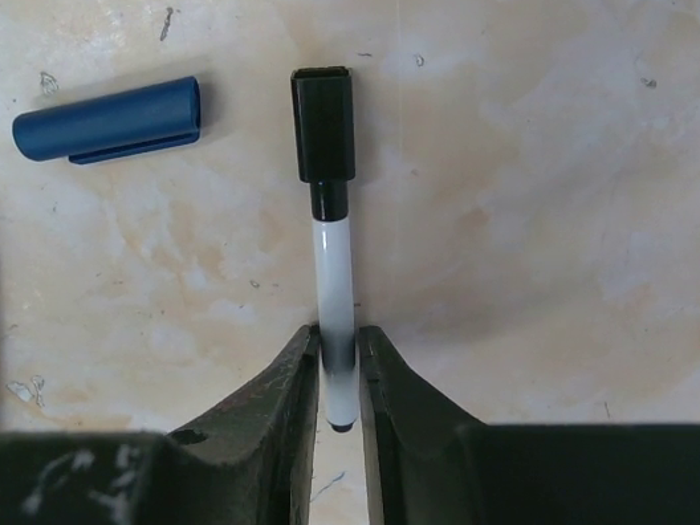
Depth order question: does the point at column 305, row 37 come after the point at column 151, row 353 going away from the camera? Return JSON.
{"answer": false}
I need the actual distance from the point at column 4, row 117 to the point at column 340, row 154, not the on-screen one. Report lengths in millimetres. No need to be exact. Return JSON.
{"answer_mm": 79}
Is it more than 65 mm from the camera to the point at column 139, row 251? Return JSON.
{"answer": true}
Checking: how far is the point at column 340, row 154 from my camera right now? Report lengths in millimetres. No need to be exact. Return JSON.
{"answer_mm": 116}
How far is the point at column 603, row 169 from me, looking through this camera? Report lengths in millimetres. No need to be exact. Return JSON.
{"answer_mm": 129}
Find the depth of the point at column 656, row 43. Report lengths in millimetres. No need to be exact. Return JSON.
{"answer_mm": 115}
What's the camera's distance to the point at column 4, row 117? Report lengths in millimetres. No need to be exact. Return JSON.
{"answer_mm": 120}
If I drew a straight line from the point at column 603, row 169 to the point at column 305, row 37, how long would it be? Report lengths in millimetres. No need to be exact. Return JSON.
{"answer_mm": 80}
